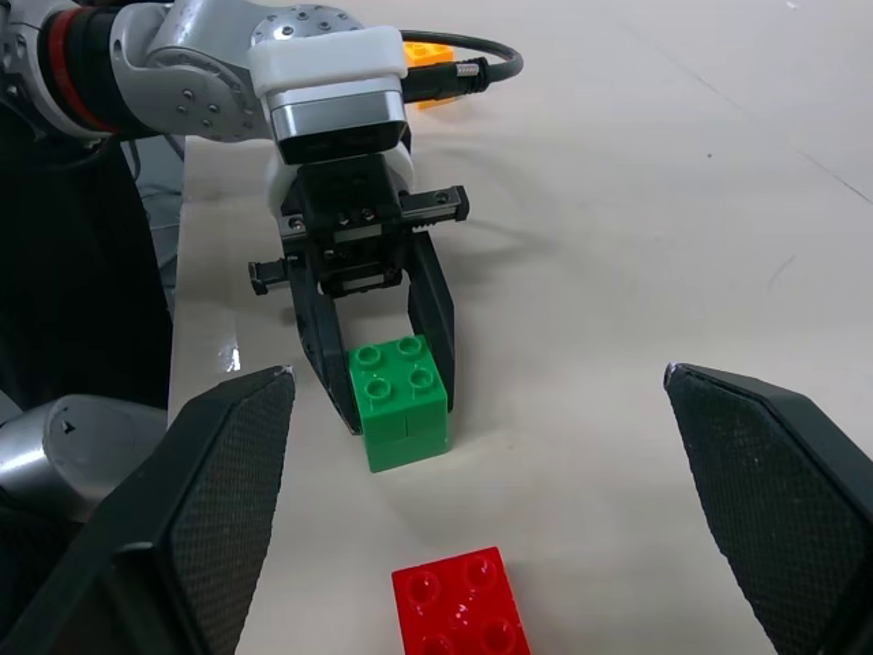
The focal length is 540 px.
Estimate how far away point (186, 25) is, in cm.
22.1
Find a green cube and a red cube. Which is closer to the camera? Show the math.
Green cube: at (397, 399), depth ≈ 17.9 cm
Red cube: at (459, 607), depth ≈ 13.5 cm
Compare the depths: 13.5 < 17.9
Closer: red cube
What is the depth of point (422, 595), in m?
0.137
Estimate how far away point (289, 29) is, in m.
0.213
